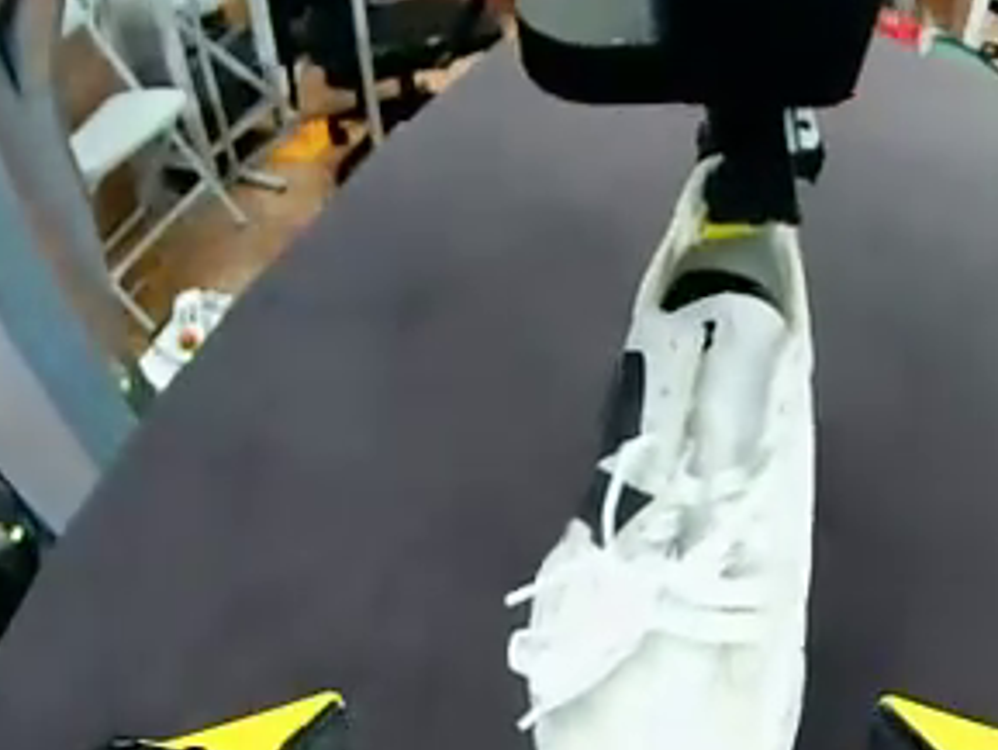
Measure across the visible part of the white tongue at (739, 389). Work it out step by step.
Physical size ≈ 6.1 cm
Edge pixels: (729, 294), (747, 459)
Apparent size = √((747 − 729)² + (459 − 294)²) = 166 px
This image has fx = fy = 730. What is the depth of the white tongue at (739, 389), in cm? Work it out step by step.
Distance from the camera = focal length × physical size / apparent size = 730 × 6.1 / 166 = 26.8 cm
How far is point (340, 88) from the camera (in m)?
1.461
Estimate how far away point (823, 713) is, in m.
0.310
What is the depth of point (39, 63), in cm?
46.3
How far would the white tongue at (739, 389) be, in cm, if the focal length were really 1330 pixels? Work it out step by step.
Distance from the camera = focal length × physical size / apparent size = 1330 × 6.1 / 166 = 48.9 cm
